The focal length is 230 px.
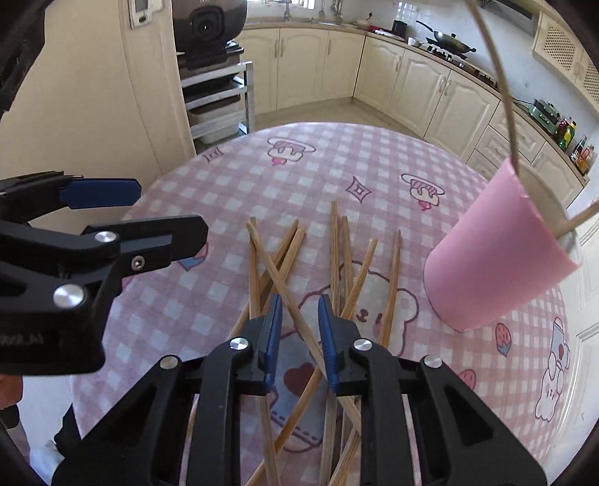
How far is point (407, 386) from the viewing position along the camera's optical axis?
0.06m

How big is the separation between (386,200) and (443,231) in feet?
0.21

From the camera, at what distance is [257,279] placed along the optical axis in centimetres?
14.7

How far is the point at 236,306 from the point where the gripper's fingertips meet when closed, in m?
0.04

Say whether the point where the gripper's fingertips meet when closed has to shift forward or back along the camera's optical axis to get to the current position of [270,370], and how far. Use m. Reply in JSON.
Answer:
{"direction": "back", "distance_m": 0.060}

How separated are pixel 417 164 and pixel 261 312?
24.1 centimetres

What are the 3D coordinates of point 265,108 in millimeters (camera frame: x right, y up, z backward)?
(-234, 967, -1441)

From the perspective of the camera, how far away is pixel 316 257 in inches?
6.44

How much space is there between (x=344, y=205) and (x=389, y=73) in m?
1.93

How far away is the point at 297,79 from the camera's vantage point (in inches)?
54.27

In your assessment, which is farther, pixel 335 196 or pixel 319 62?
pixel 319 62

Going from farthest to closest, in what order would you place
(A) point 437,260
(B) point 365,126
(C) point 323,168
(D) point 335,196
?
1. (B) point 365,126
2. (C) point 323,168
3. (D) point 335,196
4. (A) point 437,260

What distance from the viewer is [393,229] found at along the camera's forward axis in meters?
0.18

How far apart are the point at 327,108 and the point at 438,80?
97.5 cm

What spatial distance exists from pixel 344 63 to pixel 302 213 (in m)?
1.97

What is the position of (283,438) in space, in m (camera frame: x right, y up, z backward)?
(-0.008, -0.109, -0.094)

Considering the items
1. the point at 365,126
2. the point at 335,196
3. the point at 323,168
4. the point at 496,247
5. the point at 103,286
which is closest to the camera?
the point at 103,286

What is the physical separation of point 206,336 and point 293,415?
71 mm

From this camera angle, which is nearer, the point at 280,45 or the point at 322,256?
the point at 322,256

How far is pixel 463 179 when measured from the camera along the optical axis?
0.784ft

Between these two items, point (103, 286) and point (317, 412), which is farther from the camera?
point (317, 412)

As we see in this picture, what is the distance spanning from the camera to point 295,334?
5.25 inches

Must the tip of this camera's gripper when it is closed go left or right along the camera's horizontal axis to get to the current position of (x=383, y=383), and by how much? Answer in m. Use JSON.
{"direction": "right", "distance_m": 0.025}

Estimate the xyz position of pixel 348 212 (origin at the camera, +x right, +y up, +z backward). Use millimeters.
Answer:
(42, 26, -189)

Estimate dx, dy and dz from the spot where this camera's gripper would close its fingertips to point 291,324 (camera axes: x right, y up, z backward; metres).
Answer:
(-0.005, -0.014, -0.007)

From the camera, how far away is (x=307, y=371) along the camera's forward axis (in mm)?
121

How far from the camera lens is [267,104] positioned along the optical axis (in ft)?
4.68
